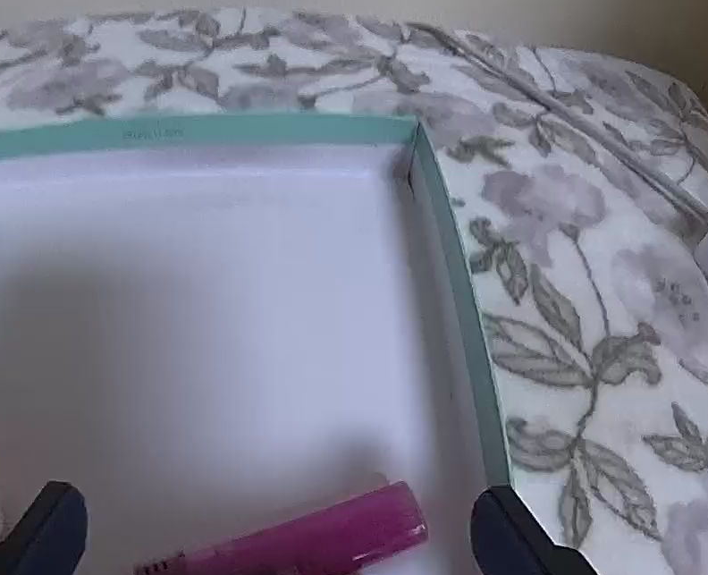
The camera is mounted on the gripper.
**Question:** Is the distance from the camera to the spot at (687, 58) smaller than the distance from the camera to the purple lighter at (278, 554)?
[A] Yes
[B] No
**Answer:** B

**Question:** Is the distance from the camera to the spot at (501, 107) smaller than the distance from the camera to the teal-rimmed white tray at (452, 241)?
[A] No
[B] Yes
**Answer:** A

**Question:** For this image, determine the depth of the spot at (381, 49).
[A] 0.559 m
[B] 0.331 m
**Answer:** B

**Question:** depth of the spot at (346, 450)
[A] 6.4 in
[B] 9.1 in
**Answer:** A

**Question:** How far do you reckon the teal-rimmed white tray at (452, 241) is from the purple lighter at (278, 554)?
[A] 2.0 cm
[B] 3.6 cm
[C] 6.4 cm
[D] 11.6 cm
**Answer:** D

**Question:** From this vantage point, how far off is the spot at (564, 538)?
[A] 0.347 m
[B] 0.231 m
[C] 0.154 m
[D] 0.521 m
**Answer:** C

